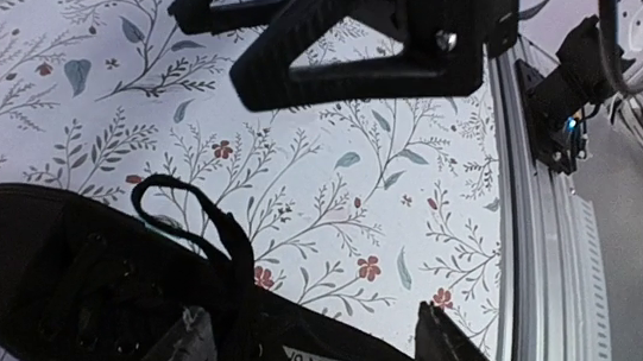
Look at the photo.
Looking across the image horizontally, which side of the floral cloth seen at (73, 86) are the gripper fingers on?
[1] right
[2] left

1

From the wrist camera's view, toward which side should the shoe seen at (75, 284) be moved to get in line with the gripper?
[1] right
[2] left

1

Which vertical direction in the frame gets the floral cloth seen at (73, 86) over to the shoe seen at (75, 284)?
[1] down
[2] up

1

Measured from the camera, is the floral cloth seen at (73, 86) farther or closer than the shoe seen at (75, 284)?
[1] farther
[2] closer

1

